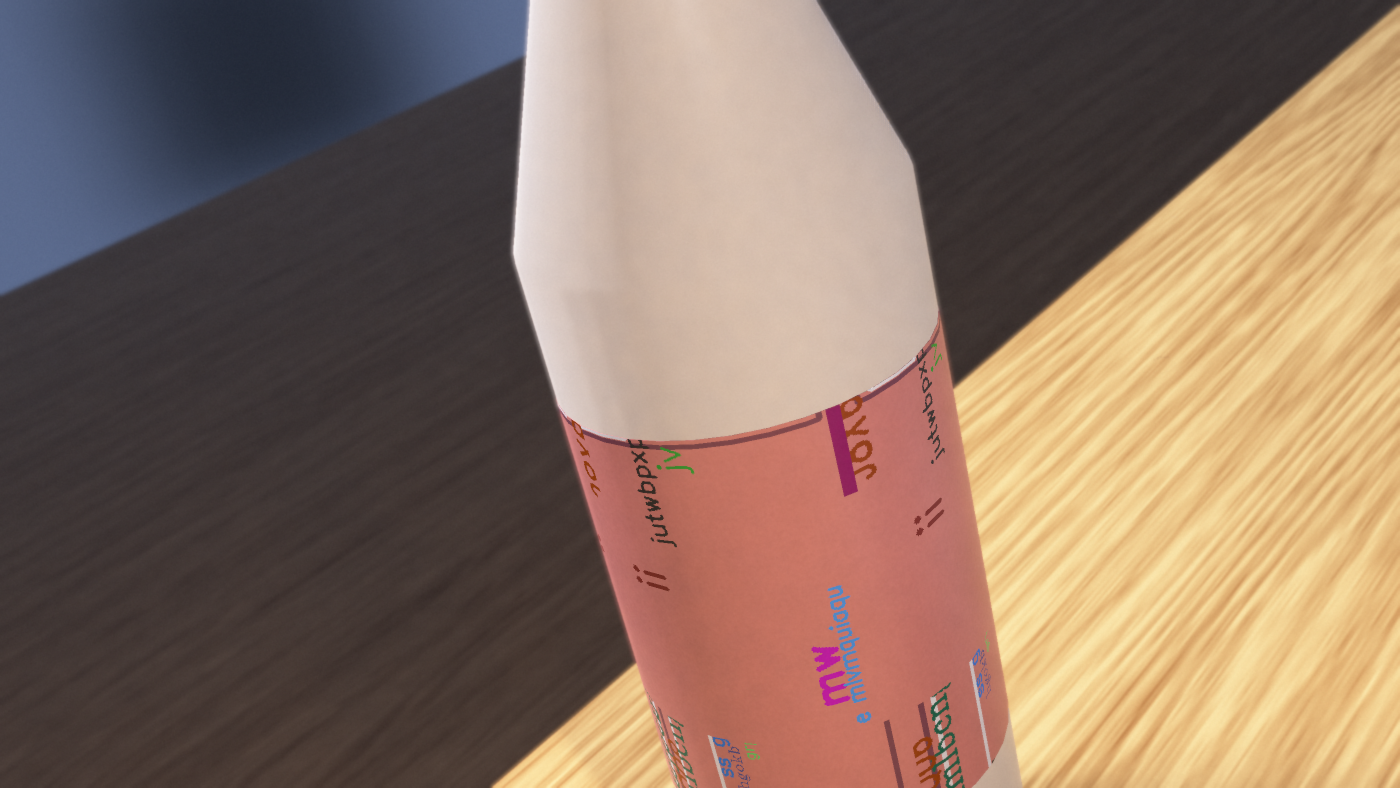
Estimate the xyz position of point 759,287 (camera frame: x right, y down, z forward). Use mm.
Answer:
(8, -14, 195)

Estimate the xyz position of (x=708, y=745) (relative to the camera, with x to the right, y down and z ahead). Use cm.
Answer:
(0.1, 5.5, 23.5)

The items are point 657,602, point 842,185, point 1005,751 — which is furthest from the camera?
point 1005,751

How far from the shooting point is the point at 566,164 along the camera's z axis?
20.0 centimetres

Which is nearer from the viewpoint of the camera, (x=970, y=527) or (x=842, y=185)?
(x=842, y=185)

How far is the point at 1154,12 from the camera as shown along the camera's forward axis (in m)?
4.230

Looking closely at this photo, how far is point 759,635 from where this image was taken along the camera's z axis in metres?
0.219

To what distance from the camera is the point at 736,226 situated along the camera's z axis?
0.634ft

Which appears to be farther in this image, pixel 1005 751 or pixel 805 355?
pixel 1005 751

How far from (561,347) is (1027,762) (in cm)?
14.8

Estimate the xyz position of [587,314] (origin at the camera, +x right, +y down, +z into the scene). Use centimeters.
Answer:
(-1.5, -1.1, 20.3)

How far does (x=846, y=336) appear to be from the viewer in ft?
0.664

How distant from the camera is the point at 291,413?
120.38 inches

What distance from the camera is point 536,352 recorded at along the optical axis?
304.7 cm

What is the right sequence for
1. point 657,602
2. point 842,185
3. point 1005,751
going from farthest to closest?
point 1005,751 > point 657,602 > point 842,185

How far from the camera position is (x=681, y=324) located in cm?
19.7

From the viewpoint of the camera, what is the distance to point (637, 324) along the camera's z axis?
199 millimetres

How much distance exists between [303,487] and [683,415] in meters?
2.632

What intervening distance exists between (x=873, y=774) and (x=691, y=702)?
30 mm

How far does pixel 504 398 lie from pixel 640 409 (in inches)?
106.20

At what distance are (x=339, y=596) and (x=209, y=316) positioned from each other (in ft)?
5.352

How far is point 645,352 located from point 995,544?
194 mm
